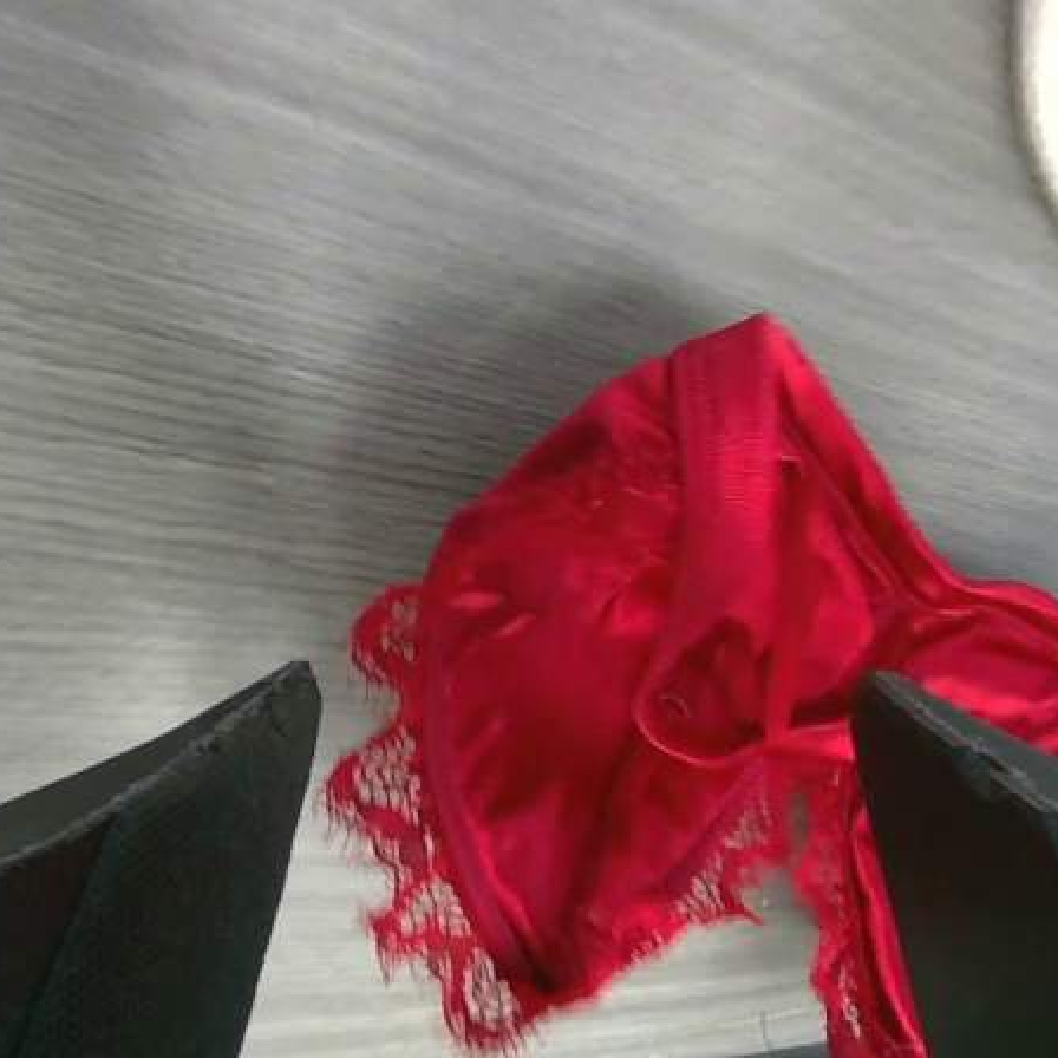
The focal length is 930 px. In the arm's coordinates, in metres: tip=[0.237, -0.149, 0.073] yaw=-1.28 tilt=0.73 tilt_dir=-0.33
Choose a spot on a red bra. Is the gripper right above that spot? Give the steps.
Red bra: pixel (636, 643)
Going straight down, the gripper lands at: (525, 630)
Error right in the image ~ 0.022 m
Error up in the image ~ -0.006 m
Image right, in the arm's axes = (cos(yaw), sin(yaw)) = (cos(-1.28), sin(-1.28)) = (0.287, -0.958)
Image up, in the arm's axes = (-sin(yaw), cos(yaw)) = (0.958, 0.287)
Move = error right * image right + error up * image up = 0.022 * (0.287, -0.958) + (-0.006) * (0.958, 0.287) = (0.001, -0.023) m
Goal = tip + move = (0.237, -0.149) + (0.001, -0.023) = (0.238, -0.172) m
Distance to move = sqrt(0.001**2 + (-0.023)**2) = 0.023 m
Lined up (within 0.02 m)? 0.023 >= 0.02, so no
